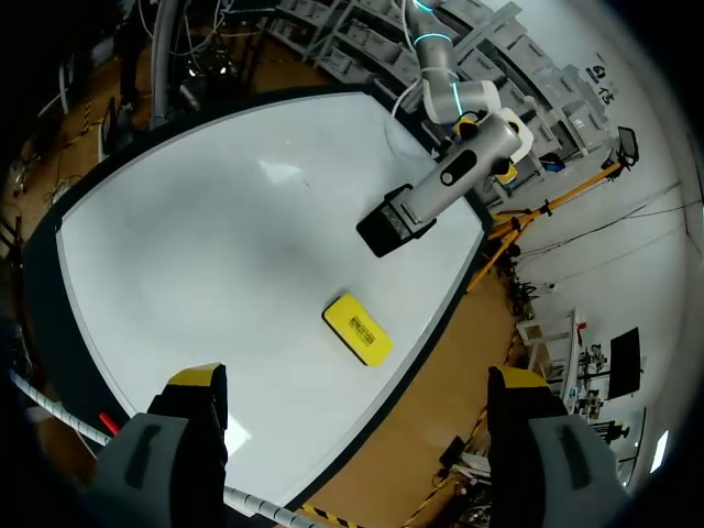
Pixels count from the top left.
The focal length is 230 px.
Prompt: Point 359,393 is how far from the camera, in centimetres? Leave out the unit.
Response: 31.0

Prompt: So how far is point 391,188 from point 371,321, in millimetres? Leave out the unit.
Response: 297

